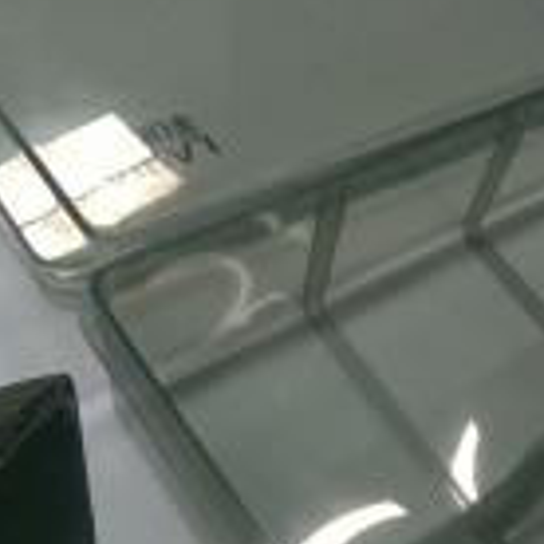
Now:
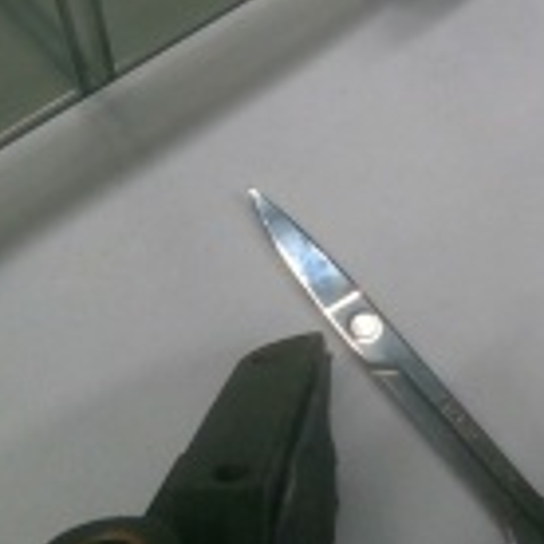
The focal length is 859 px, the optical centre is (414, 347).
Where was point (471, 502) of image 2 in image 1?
out of view
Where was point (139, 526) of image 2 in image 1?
on the gripper
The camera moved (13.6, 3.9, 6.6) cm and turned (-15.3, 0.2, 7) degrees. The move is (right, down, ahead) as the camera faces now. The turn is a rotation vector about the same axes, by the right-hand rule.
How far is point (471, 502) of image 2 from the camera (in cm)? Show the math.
Same point in image 1: out of view, so can't triangulate
Depth by eye ≈ 11.3 cm
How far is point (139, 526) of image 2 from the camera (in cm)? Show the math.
Same point in image 1: it moves with the camera, so can't triangulate
Depth by eye ≈ 6.6 cm
